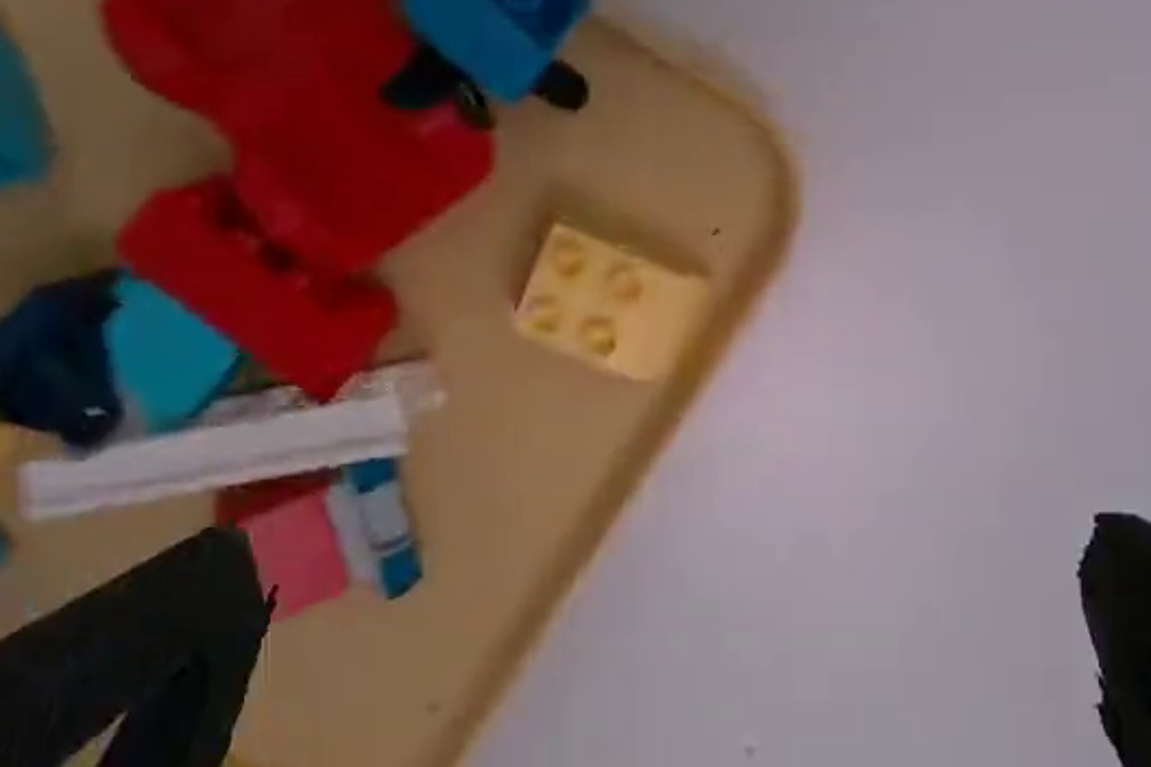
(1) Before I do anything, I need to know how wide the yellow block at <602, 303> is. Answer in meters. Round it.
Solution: Looks like 0.03 m.
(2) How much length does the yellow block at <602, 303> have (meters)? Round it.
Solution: around 0.05 m
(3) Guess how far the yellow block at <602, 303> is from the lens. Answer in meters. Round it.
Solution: About 0.23 m.
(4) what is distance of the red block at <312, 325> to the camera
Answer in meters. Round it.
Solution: Roughly 0.21 m.
